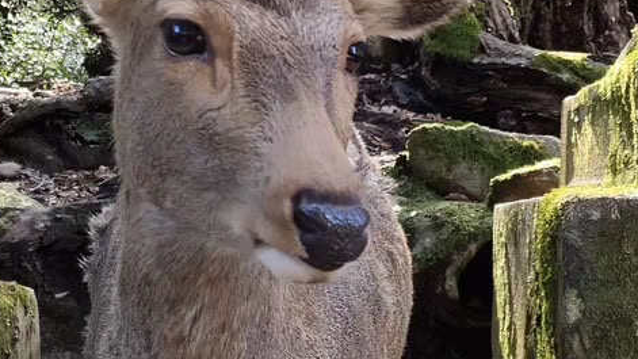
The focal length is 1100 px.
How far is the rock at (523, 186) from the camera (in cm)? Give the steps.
Edge pixels: (489, 191), (559, 174)
Actual size ~ 25.9 cm
Size in the image = sqrt((559 - 489)**2 + (191 - 174)**2) = 72 px
Distance from the camera = focal length * actual size / size in the image = 1100 * 25.9 / 72 = 395.7 cm
